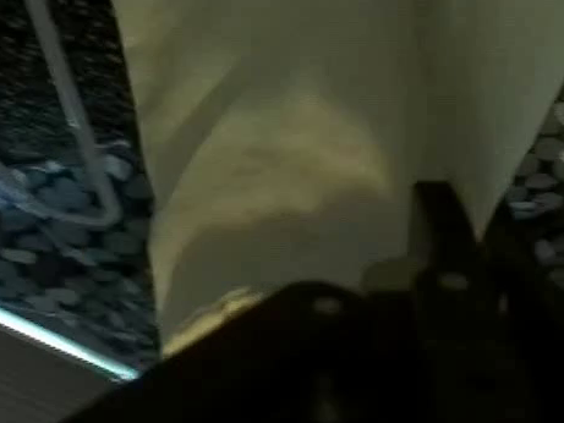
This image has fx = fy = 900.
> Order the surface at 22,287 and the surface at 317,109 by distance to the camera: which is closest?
The surface at 317,109.
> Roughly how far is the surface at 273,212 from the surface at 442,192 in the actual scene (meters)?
About 0.042 meters.
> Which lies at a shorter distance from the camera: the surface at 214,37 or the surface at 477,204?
The surface at 477,204.
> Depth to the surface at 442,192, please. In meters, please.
About 0.159 meters.
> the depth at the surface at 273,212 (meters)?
About 0.188 meters.
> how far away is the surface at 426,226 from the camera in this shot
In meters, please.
About 0.149 meters.
